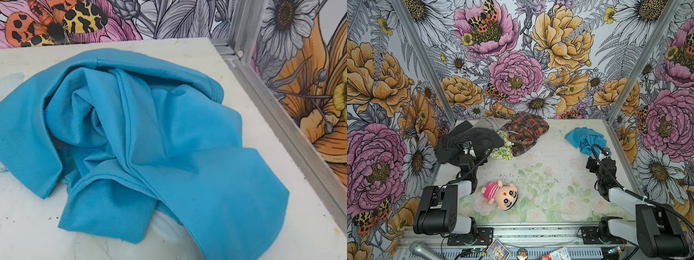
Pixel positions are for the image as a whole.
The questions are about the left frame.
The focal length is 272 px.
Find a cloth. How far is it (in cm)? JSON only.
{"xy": [133, 147], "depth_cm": 19.5}
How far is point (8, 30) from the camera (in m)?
0.41
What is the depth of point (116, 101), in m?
0.20
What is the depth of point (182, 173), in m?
0.18
